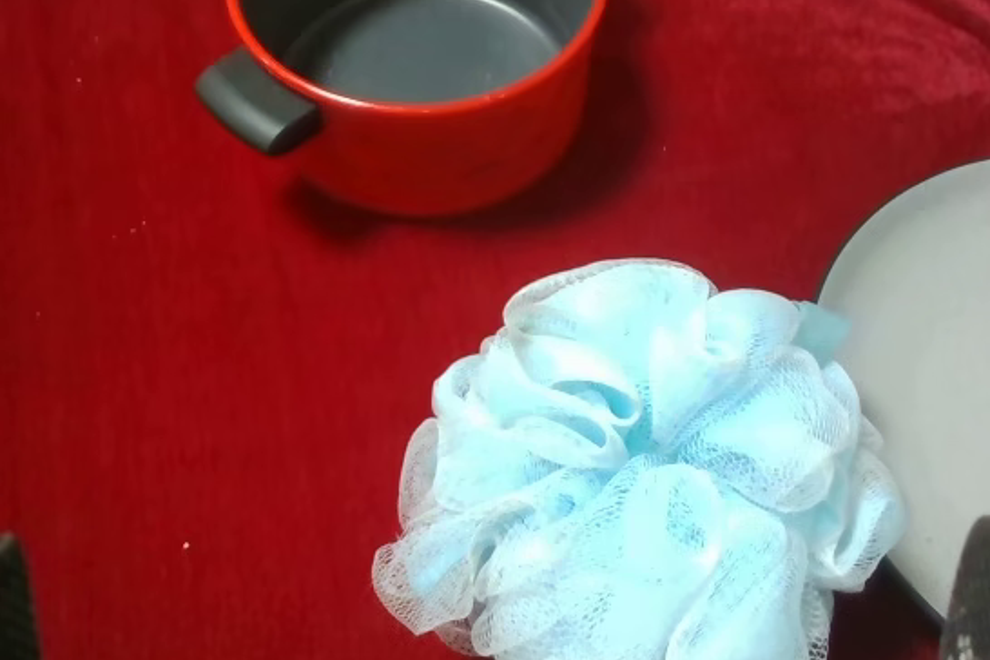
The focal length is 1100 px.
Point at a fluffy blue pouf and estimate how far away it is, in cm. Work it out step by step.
Pixel: (648, 501)
Endpoints: (420, 430), (874, 569)
Apparent size = √((874 − 420)² + (569 − 430)²) = 475 px
Real size ≈ 13.2 cm
Distance from the camera = focal length × real size / apparent size = 1100 × 13.2 / 475 = 30.6 cm
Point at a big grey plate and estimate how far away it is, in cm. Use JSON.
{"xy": [954, 345], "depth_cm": 41.0}
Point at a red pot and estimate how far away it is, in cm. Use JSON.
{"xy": [419, 48], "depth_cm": 49.8}
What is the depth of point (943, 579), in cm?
36.3
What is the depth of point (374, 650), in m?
0.360
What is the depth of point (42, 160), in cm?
47.0
